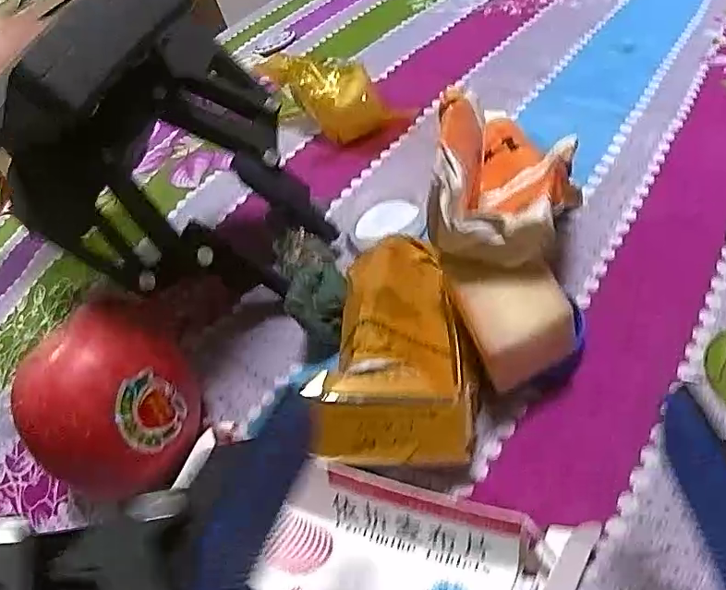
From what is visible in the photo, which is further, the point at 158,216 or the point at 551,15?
the point at 551,15

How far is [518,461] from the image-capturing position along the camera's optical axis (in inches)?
7.05

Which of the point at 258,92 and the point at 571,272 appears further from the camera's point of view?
the point at 258,92

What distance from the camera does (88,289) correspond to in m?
0.325

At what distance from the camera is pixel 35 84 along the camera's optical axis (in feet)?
0.452

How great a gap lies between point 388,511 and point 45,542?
105 mm

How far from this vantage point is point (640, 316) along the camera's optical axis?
0.197 meters

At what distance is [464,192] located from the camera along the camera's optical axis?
186 millimetres

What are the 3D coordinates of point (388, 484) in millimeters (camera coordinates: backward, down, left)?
(-158, 55, -6)

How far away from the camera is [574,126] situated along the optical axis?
0.285 metres

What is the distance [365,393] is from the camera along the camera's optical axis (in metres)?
0.169

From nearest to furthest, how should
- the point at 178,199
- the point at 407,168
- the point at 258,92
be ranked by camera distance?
1. the point at 258,92
2. the point at 407,168
3. the point at 178,199

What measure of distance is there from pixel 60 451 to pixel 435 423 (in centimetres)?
13.4

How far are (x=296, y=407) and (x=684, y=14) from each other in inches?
16.09

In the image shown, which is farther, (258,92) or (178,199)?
(178,199)

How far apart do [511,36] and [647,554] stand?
1.168ft

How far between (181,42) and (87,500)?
210 millimetres

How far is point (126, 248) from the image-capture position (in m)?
0.224

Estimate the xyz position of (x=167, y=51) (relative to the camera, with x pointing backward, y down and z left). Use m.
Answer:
(-0.230, -0.105, 0.093)

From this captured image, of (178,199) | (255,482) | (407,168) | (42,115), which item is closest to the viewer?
(255,482)

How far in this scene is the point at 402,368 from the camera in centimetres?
17.3

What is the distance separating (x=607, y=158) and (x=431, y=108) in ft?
0.399

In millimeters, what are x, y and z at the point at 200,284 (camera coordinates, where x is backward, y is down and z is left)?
(-292, -4, 86)
